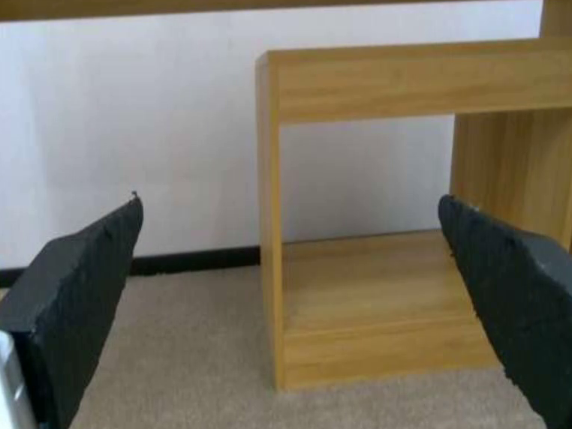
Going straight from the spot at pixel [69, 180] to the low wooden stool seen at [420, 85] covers 1008mm.
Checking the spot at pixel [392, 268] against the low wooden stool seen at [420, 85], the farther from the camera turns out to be the spot at pixel [392, 268].
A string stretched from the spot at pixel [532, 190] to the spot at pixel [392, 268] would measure 325mm.
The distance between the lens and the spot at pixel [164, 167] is 1121mm.
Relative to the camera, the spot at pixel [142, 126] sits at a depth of 1087mm.
